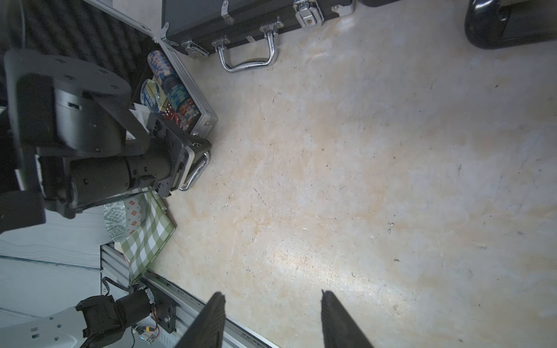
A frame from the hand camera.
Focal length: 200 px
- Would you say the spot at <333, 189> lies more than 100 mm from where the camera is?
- yes
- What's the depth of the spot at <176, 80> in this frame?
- 349 mm
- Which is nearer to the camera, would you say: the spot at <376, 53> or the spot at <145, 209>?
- the spot at <376, 53>
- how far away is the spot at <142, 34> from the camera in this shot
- 375 mm
